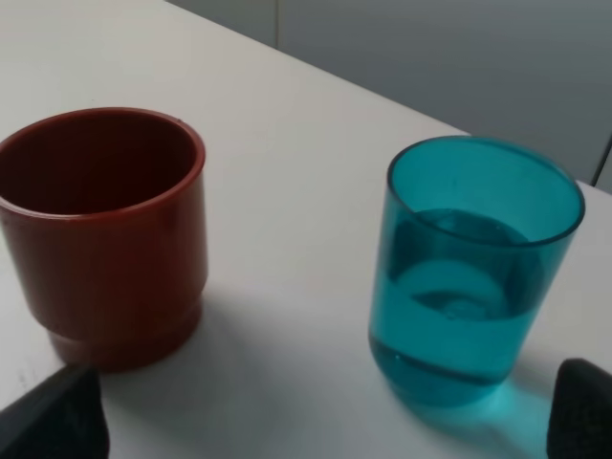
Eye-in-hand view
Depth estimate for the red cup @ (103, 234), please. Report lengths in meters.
0.198 meters
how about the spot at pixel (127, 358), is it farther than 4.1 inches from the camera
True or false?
True
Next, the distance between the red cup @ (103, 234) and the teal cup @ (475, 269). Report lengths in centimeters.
12.8 centimeters
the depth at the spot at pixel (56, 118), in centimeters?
23.9 centimeters
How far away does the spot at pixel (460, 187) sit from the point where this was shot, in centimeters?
25.5 centimeters
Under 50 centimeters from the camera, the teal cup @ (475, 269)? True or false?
True
